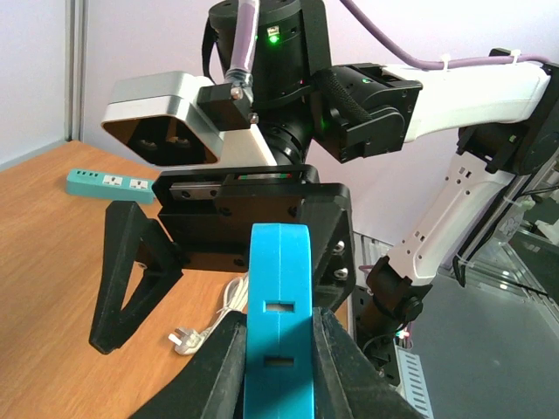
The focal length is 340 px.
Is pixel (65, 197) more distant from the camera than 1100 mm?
No.

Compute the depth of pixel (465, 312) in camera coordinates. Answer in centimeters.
73.6 cm.

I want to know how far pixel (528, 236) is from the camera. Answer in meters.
1.211 m.

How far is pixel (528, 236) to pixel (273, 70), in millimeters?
1364 mm.

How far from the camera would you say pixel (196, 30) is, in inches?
27.3 in.

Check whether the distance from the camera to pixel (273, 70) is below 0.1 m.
No.

